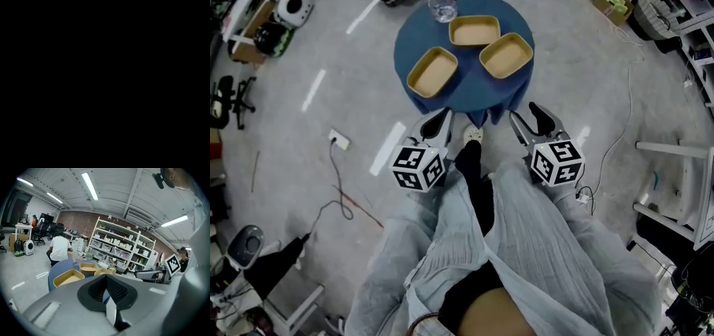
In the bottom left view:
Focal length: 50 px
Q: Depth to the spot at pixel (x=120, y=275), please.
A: about 173.5cm
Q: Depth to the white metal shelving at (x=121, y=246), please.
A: about 201.1cm
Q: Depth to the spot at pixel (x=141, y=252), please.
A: about 219.8cm
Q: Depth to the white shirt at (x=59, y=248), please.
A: about 79.7cm
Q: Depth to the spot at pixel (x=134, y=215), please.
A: about 175.7cm
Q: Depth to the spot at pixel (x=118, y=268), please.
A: about 174.2cm
